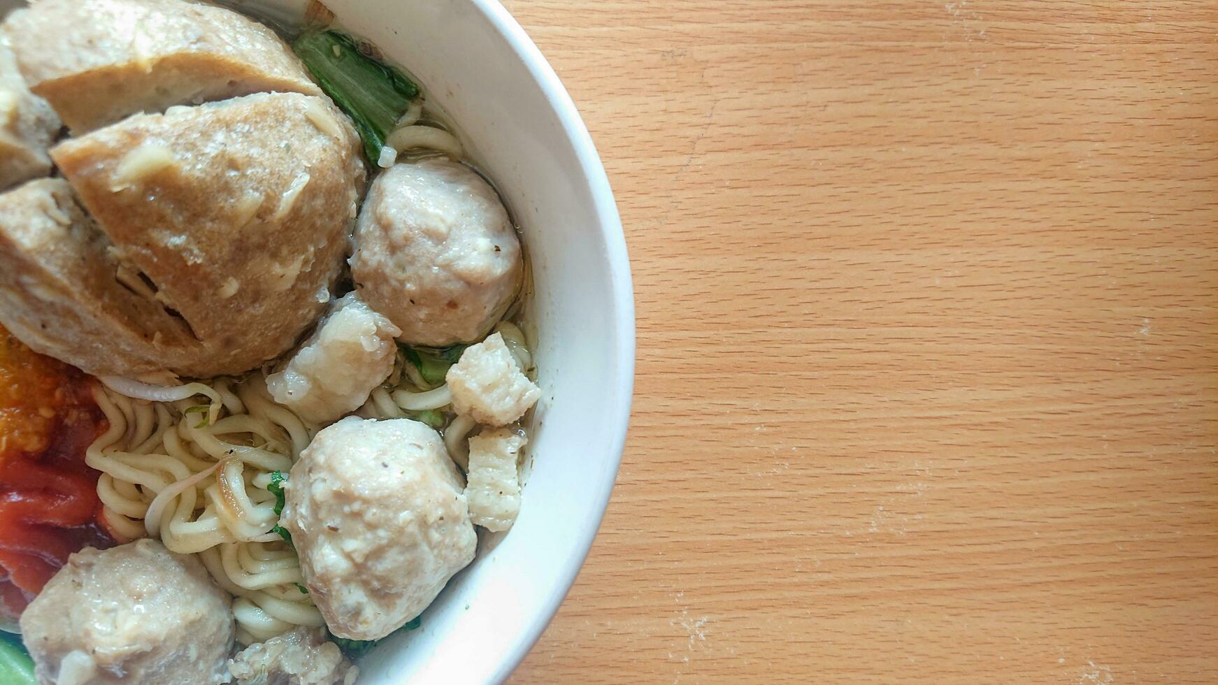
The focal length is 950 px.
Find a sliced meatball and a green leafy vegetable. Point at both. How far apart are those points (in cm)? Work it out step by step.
Sliced meatball: pixel (226, 217), depth ≈ 16.6 cm
Green leafy vegetable: pixel (357, 84), depth ≈ 19.7 cm
Offset across the image ≈ 3.5 cm
Depth offset = 19.7 − 16.6 = 3.1 cm
Total distance = √(offset across the image² + depth offset²) = √(3.5² + 3.1²) = 4.7 cm
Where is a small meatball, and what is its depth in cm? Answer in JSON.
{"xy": [377, 523], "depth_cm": 17.3}
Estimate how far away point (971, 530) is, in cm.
23.6
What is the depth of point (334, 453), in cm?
17.7
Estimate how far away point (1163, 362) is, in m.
0.24
